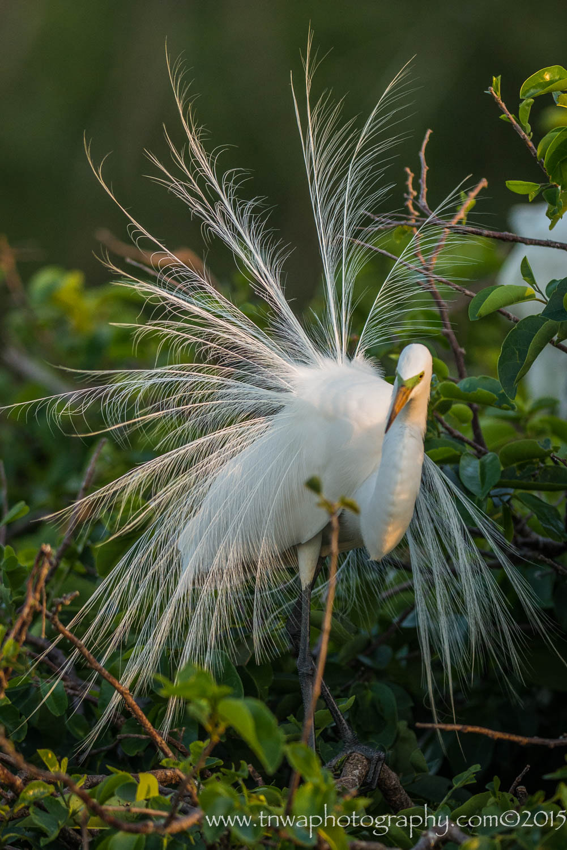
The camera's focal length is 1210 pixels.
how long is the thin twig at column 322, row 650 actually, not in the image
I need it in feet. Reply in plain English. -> About 1.2 feet, I think.
